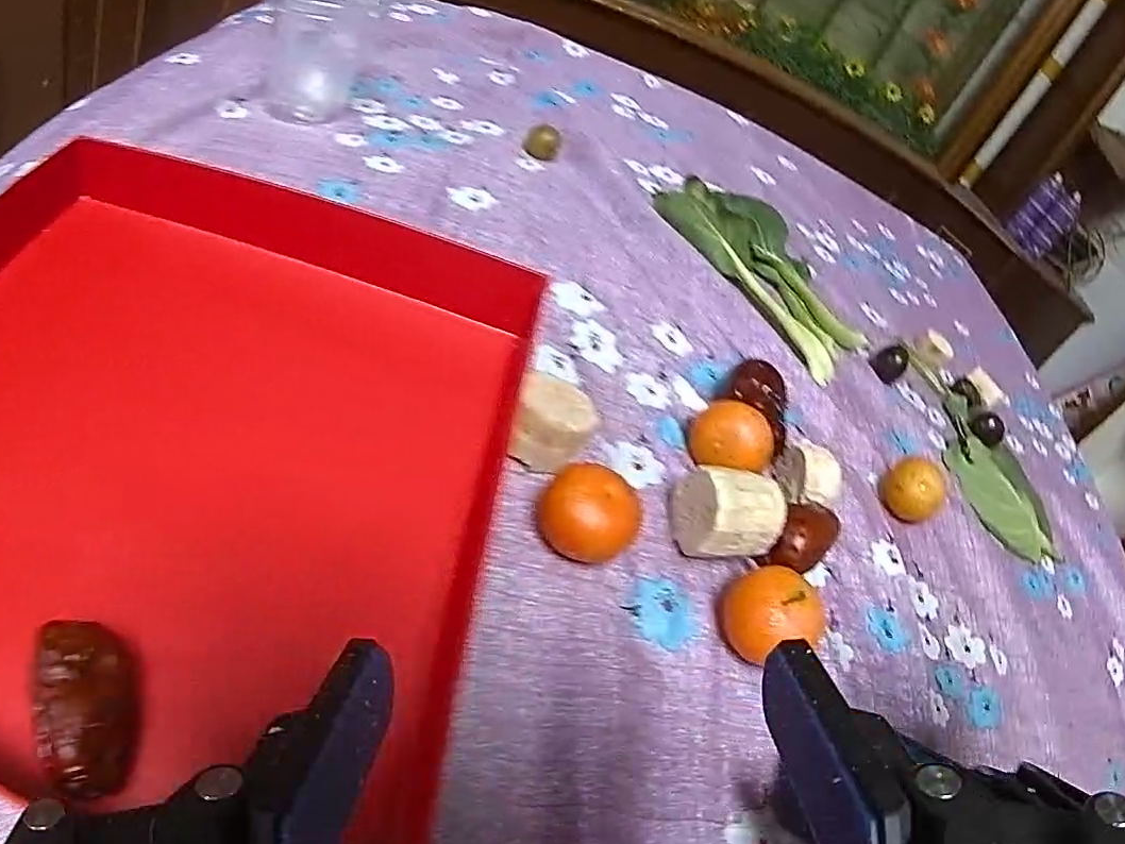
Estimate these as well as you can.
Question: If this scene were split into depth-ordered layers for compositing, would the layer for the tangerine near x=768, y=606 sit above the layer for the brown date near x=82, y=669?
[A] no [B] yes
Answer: [A] no

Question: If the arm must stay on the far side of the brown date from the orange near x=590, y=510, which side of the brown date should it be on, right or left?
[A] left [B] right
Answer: [A] left

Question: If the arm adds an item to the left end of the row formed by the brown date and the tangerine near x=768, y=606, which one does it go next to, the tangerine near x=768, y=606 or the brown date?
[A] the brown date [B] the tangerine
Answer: [A] the brown date

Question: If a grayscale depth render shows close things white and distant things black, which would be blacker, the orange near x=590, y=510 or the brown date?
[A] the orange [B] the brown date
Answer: [A] the orange

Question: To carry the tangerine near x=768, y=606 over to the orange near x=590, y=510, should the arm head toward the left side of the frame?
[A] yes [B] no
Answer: [A] yes

